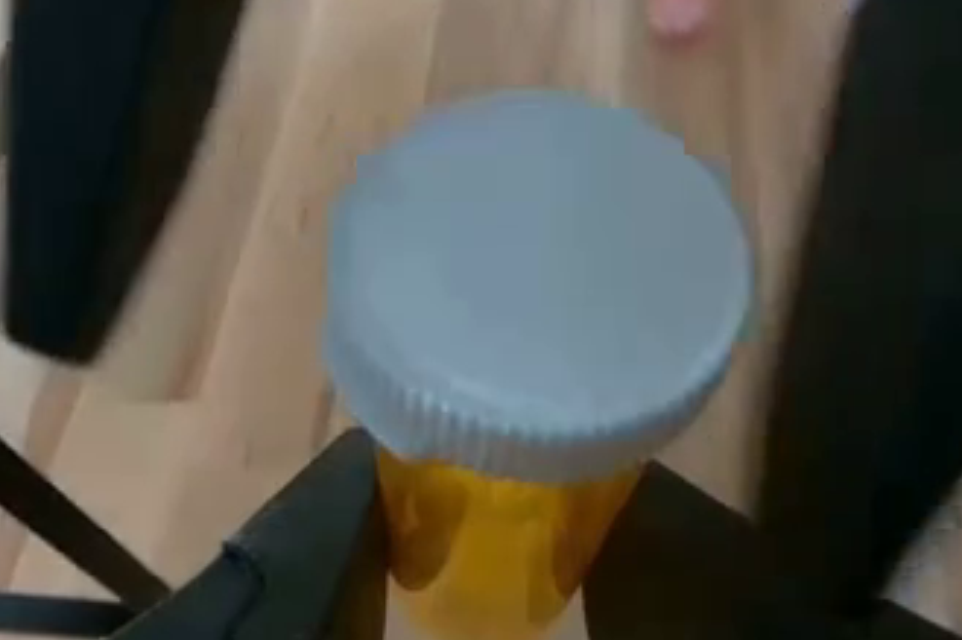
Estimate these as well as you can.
Q1. Let's figure out how wide the white cap at <536, 273> is.
A1. 0.027 m.

Q2. Estimate how far from the lens the white cap at <536, 273> is.
A2. 0.062 m.

